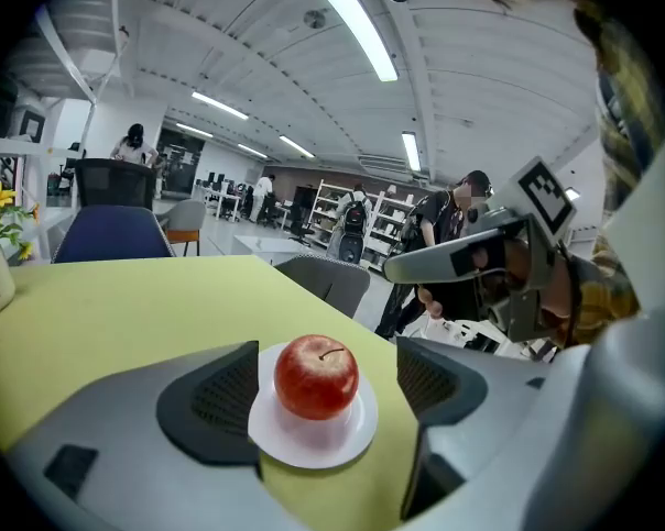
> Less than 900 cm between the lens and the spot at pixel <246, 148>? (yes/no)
yes
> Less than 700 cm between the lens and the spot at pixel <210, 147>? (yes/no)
yes
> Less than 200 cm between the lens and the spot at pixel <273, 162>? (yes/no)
no
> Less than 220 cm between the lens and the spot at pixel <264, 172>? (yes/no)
no
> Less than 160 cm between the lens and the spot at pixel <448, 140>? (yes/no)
no
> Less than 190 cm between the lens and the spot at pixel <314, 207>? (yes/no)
no
